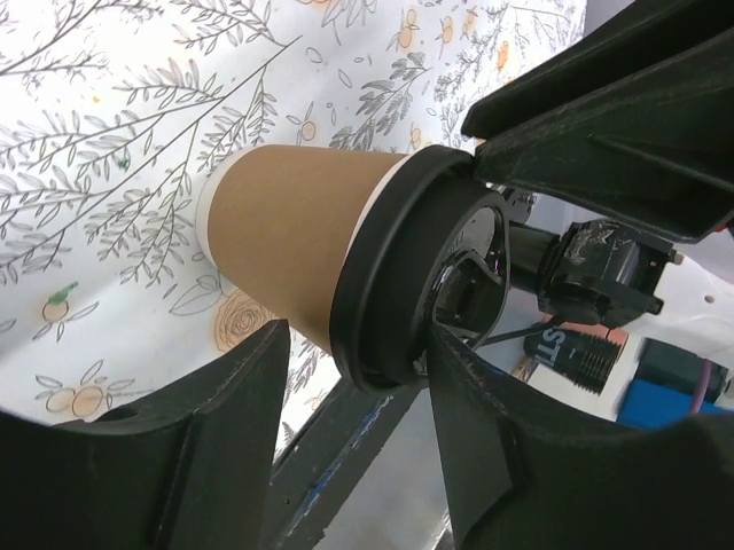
For this image, is point 239,518 less than 140 mm away from the camera?
[a] No
[b] Yes
-> b
From this vantage point, how far off is point 229,496?
[a] 86 mm
[b] 135 mm
-> a
How far from the camera would you say point 362,490 is?
[a] 415 mm
[b] 861 mm
-> a
depth check: point 256,199 vs point 313,395, which is farther
[a] point 256,199
[b] point 313,395
-> b
What's the camera depth reading for point 40,325?
[a] 151 mm
[b] 81 mm
-> a
Distance of point 426,430 from the lens?
[a] 501 mm
[b] 781 mm
-> a
I want to know how far point 229,496 is from point 256,199.
[a] 152 mm
[b] 228 mm
[c] 101 mm
[d] 68 mm
-> c
